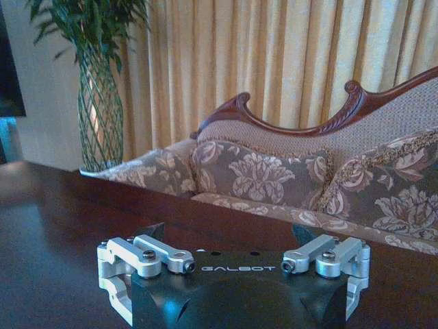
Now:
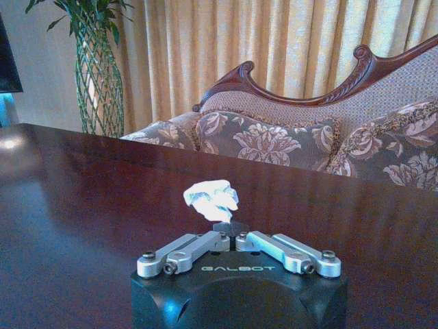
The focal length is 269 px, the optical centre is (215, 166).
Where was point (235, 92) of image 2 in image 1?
[231, 121]
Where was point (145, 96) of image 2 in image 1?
[145, 122]
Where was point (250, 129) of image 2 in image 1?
[246, 159]
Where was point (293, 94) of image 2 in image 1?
[288, 123]
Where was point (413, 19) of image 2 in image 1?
[401, 56]
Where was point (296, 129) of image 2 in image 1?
[290, 160]
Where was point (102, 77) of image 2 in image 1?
[103, 104]
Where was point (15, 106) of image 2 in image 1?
[17, 130]
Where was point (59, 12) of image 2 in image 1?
[65, 43]
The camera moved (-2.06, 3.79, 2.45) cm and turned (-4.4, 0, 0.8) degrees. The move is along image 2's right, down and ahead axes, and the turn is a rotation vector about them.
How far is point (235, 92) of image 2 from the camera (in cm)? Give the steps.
Same point in image 1: (231, 121)
Lens distortion: small
With the camera's turn undone = (231, 121) rotated by (4.4, 0, -0.8) degrees = (230, 99)
Disparity in y = 99 - 92 = 7 px, too small to triangulate
Depth by eye ~ 151.9 cm
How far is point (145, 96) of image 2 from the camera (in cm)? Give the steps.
Same point in image 1: (145, 122)
Lens distortion: small
With the camera's turn undone = (145, 122) rotated by (4.4, 0, -0.8) degrees = (143, 101)
Disparity in y = 101 - 96 = 5 px, too small to triangulate
Depth by eye ~ 246.2 cm
